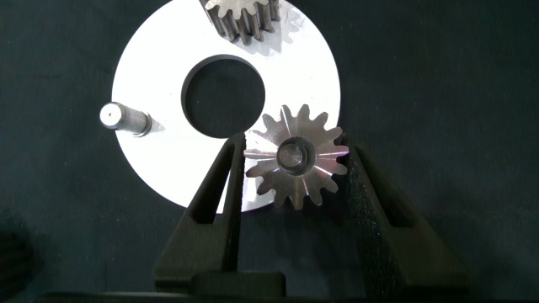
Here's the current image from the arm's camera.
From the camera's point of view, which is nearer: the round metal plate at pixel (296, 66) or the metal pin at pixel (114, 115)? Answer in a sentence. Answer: Of the round metal plate at pixel (296, 66) and the metal pin at pixel (114, 115), nearest the camera position is the metal pin.
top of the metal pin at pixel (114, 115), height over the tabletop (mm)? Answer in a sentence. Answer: Measured up from the tabletop, the highest point of the metal pin at pixel (114, 115) is at 35 mm.
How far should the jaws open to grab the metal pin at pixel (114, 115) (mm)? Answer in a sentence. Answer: The estimated width of the metal pin at pixel (114, 115) is 13 mm.
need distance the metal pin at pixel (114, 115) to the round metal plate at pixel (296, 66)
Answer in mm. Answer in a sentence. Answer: In the real scene, the metal pin at pixel (114, 115) and the round metal plate at pixel (296, 66) are separated by 100 mm, point to point.
